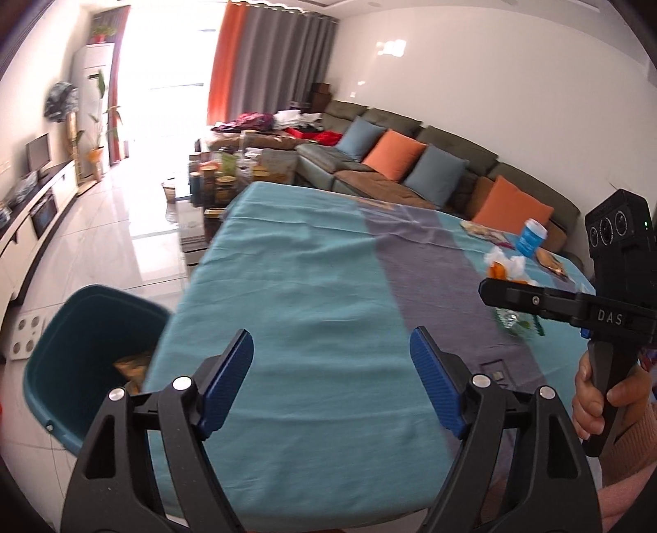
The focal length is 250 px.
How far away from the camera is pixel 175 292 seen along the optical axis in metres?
1.086

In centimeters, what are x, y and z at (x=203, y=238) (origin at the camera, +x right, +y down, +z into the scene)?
(-43.8, -9.1, 78.5)

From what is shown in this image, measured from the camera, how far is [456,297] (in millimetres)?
277

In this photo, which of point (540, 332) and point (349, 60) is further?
point (349, 60)

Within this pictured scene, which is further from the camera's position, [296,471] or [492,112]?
[492,112]

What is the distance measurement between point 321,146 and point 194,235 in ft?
5.969

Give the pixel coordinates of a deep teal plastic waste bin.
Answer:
[62, 361]

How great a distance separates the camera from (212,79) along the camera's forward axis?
2421 mm

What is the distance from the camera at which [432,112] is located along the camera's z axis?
6.218ft

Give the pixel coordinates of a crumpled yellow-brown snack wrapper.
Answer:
(134,365)

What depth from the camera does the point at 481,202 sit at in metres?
1.439

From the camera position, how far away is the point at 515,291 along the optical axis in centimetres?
12.6

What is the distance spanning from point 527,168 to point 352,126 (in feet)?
5.409

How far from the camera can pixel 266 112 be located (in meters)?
3.157

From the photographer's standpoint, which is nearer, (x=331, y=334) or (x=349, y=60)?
(x=331, y=334)

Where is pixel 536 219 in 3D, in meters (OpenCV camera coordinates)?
(1.164, -0.255, 1.062)

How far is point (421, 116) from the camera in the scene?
201.5 cm

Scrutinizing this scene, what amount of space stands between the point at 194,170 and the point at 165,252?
0.539 metres

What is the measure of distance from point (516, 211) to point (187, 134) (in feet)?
13.481
